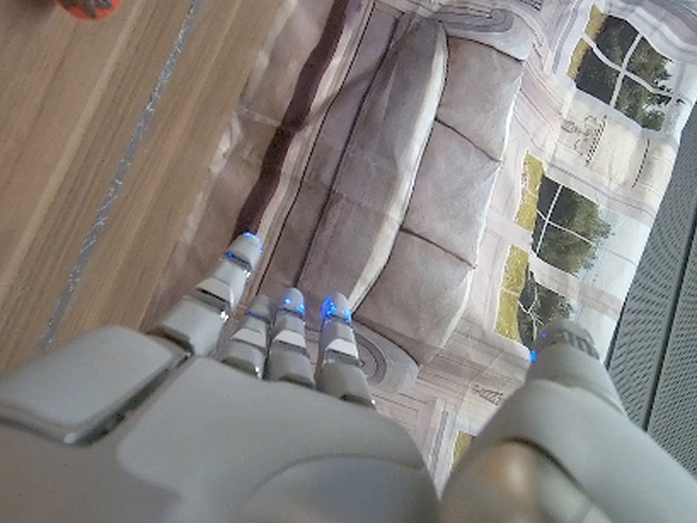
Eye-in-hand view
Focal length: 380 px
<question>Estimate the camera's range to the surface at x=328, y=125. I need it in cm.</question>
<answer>62</answer>
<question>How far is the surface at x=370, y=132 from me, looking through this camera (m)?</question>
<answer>0.62</answer>
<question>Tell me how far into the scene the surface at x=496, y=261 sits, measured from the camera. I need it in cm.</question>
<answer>66</answer>
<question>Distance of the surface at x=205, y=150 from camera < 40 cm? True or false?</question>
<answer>false</answer>
